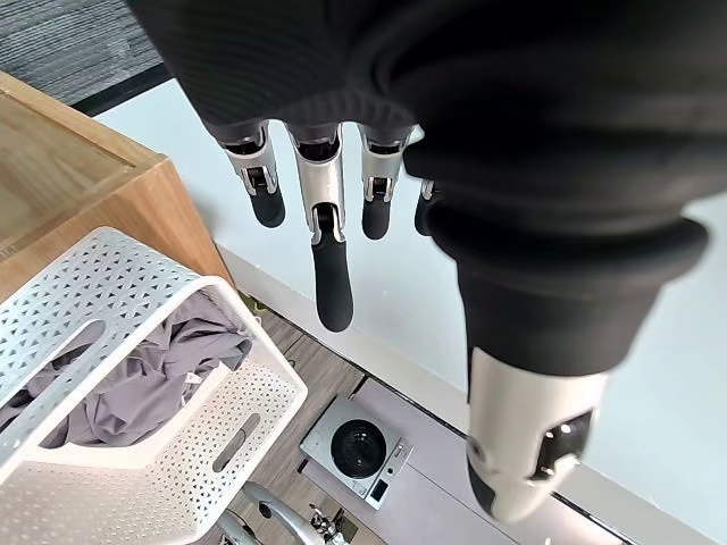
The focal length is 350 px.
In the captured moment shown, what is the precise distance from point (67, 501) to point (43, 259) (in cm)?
27.3

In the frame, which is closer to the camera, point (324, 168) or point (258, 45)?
point (258, 45)

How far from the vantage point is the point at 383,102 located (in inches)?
2.97

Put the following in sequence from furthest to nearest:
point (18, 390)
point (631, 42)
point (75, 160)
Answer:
point (75, 160) → point (18, 390) → point (631, 42)

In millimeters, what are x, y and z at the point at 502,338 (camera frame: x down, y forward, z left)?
(11, 84, -31)

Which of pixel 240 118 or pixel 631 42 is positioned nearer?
pixel 631 42

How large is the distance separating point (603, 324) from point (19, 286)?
442mm

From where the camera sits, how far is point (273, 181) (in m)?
0.15

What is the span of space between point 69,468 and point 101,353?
0.859ft

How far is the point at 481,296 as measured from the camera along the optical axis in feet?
0.27

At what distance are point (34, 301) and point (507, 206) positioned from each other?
0.40m

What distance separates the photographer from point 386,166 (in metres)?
0.14

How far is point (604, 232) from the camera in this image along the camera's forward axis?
63 millimetres

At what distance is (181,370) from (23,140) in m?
0.34

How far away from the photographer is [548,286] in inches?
2.72

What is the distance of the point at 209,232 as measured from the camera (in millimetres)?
477

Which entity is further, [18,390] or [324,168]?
[18,390]

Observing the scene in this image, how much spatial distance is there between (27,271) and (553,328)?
1.416ft

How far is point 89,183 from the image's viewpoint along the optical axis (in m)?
0.37

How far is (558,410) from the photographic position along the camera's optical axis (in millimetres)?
89

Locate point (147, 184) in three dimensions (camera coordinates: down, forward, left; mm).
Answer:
(-114, 378, 237)

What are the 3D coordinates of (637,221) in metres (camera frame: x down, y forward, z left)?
(-0.012, 0.062, -0.046)

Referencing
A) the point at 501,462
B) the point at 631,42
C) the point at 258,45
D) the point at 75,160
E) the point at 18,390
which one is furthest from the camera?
the point at 75,160
